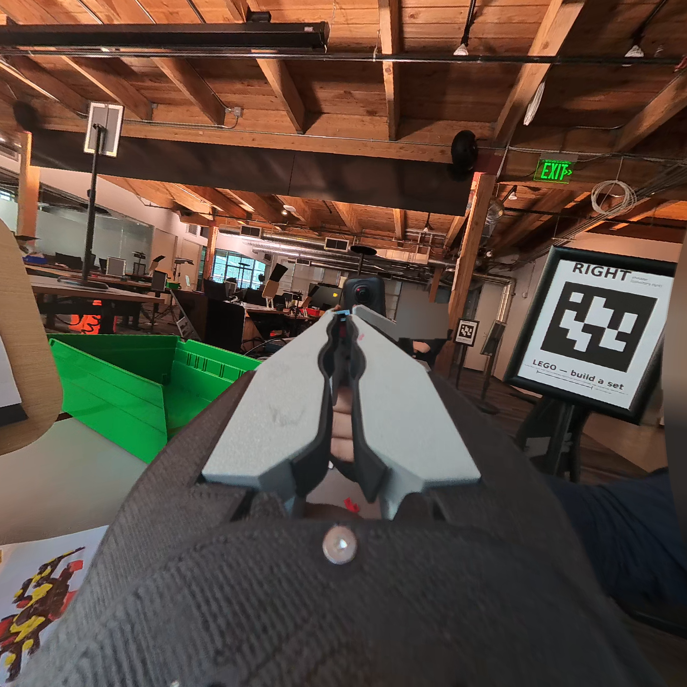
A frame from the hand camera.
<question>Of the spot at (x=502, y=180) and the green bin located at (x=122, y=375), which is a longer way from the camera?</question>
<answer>That would be the spot at (x=502, y=180).</answer>
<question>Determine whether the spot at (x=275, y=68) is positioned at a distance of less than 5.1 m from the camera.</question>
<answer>yes</answer>
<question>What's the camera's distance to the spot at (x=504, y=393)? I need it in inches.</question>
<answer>That's 194.0 in.</answer>
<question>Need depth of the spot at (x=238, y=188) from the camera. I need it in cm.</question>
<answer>Roughly 434.5 cm.</answer>
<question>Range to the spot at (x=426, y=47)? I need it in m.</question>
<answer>About 2.638 m.</answer>
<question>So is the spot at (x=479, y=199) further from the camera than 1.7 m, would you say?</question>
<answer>yes</answer>
